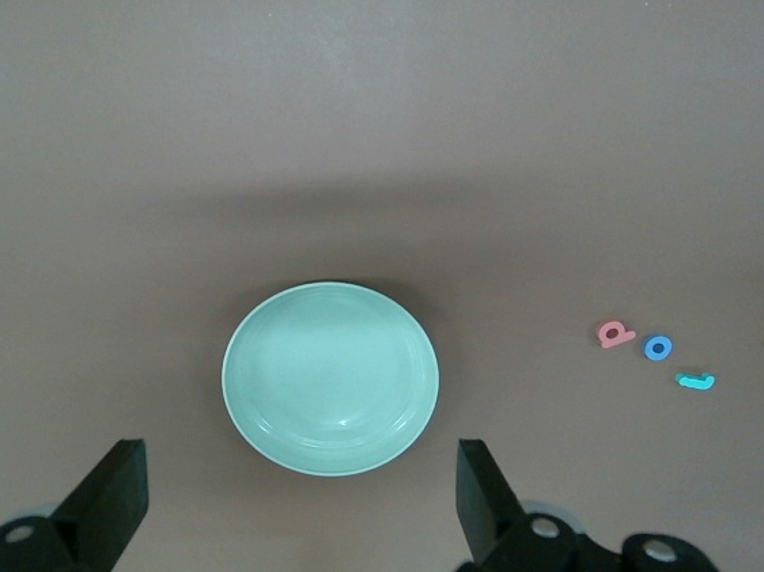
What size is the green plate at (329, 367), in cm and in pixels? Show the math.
Physical size ~ 19.9 cm
Opposite edges: (222, 379), (438, 379)
Apparent size = 438 - 222 = 216 px
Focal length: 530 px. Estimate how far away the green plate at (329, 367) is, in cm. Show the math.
Distance = focal length * physical size / apparent size = 530 * 19.9 / 216 = 48.8 cm
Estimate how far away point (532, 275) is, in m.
0.479
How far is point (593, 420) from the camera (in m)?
0.518
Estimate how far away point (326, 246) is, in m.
0.474
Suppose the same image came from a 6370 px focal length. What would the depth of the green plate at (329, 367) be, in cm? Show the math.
Distance = focal length * physical size / apparent size = 6370 * 19.9 / 216 = 586.9 cm
